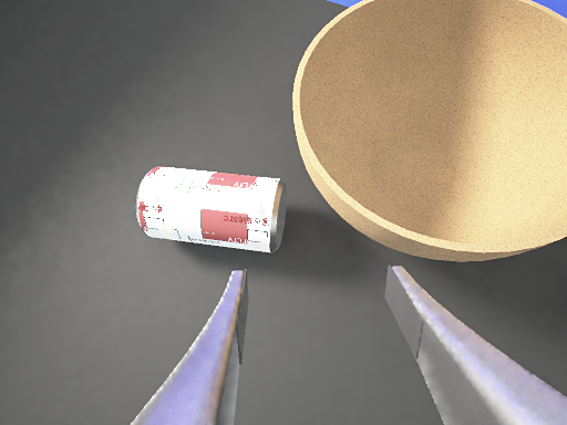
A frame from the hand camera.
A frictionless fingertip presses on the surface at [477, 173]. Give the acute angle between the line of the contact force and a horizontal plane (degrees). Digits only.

57

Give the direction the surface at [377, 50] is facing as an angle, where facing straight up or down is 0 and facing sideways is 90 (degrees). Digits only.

66

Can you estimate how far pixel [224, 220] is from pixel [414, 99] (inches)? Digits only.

9.2

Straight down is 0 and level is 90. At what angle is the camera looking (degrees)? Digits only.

22

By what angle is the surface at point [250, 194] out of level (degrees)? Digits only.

8

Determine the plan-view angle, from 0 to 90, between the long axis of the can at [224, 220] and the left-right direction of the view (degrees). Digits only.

9

